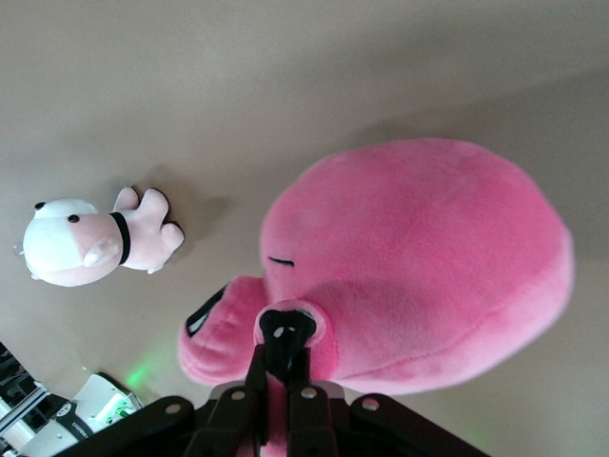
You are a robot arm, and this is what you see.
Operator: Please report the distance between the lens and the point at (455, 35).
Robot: 28.4 cm.
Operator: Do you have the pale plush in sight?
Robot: Yes.
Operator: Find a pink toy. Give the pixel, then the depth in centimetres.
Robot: (428, 258), 19.3 cm
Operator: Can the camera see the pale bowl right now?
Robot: No.
